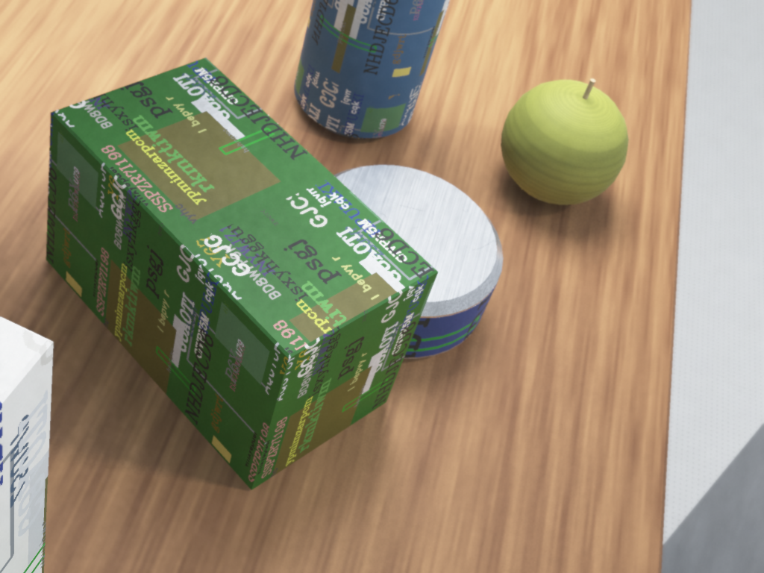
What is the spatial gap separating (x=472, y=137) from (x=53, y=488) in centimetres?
28.0

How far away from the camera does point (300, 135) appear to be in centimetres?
54.6

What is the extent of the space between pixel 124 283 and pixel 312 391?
8.4cm

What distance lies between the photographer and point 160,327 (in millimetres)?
410

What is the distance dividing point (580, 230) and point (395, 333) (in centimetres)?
17.2

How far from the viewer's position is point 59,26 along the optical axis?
558mm

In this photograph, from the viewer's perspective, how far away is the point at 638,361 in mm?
499

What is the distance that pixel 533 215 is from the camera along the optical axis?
547 millimetres

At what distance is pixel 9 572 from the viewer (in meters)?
0.24

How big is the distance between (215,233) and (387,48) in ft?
0.54

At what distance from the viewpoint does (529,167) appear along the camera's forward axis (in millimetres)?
527

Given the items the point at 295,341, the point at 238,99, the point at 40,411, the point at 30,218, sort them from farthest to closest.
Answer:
the point at 30,218 → the point at 238,99 → the point at 295,341 → the point at 40,411

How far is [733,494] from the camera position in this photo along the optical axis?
1336 mm

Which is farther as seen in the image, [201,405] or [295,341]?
[201,405]

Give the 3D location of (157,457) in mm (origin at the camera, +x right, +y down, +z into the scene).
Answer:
(-81, 61, 412)

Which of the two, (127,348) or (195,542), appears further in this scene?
(127,348)

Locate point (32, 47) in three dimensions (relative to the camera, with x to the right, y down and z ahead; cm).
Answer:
(-16.5, -11.3, 54.3)

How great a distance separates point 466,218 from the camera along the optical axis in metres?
0.48

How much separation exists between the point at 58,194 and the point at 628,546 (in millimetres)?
251

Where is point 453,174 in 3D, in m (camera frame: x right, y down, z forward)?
(0.034, -0.054, 0.554)

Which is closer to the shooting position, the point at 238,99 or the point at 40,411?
the point at 40,411

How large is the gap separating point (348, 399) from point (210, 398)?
50 mm

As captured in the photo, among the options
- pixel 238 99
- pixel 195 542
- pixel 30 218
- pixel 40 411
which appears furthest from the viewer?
pixel 30 218
